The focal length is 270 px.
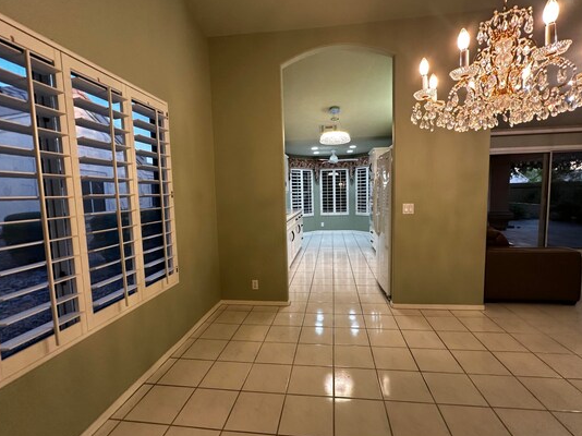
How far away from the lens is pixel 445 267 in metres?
2.95

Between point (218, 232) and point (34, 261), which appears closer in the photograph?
point (34, 261)

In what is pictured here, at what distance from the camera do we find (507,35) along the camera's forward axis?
1.74 meters

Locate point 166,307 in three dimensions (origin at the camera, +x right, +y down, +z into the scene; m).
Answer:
(-1.01, 0.73, 2.23)

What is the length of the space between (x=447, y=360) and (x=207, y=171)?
283 centimetres

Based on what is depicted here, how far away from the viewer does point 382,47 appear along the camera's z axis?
9.19 ft

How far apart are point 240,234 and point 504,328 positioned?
284cm

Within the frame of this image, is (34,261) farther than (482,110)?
No

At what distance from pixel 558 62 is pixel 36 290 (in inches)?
117

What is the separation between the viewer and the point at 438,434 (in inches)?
56.9

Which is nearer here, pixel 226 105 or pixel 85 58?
pixel 85 58

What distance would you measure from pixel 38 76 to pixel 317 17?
2402 millimetres

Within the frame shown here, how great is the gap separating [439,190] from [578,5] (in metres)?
1.96

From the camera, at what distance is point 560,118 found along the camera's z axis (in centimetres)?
528

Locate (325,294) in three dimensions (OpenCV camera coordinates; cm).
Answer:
(46, 102, 360)

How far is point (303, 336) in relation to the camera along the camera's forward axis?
2527 mm

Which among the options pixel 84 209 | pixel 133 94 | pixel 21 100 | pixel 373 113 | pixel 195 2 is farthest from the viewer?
pixel 373 113

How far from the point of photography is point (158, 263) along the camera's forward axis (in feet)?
7.02

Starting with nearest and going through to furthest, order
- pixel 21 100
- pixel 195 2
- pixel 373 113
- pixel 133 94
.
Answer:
1. pixel 21 100
2. pixel 133 94
3. pixel 195 2
4. pixel 373 113

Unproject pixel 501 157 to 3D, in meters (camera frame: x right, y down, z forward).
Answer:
(4.75, -1.36, 6.04)

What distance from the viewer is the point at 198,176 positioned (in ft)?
9.26

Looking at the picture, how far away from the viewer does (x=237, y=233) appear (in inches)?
126

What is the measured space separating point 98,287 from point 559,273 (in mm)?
4343
